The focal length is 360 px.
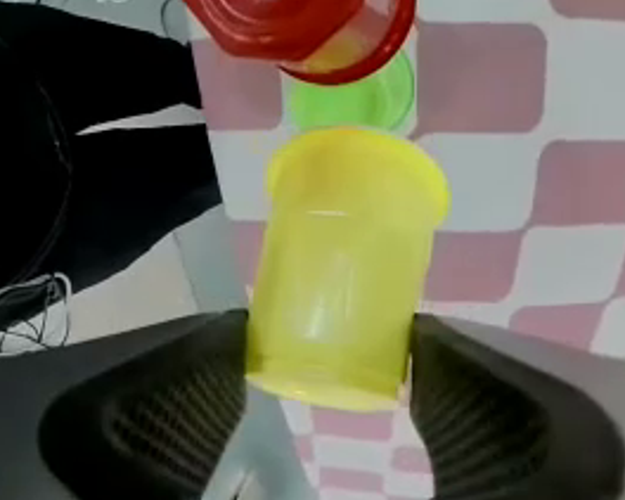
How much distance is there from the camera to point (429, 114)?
0.209 meters

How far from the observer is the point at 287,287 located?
0.083 m

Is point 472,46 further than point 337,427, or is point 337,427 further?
point 337,427

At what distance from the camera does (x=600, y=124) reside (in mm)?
185

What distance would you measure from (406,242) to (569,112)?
0.643 ft

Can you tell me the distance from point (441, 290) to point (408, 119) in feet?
0.448

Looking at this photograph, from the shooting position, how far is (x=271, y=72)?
0.217m

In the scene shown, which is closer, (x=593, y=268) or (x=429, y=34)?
(x=429, y=34)

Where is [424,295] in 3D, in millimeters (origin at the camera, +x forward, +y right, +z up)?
(283, 88, -38)

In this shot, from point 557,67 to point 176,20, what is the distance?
1093 millimetres

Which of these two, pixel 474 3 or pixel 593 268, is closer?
pixel 474 3

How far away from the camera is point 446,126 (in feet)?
0.691

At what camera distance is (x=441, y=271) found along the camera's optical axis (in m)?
0.267

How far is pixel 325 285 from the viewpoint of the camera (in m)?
0.080

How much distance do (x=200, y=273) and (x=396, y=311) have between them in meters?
1.312

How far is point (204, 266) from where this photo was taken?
1298 mm

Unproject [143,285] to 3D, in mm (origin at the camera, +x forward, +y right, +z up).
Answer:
(1328, -633, -154)

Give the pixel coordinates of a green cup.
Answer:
(358, 88)

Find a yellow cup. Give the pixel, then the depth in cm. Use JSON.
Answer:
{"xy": [339, 259], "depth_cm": 7.8}
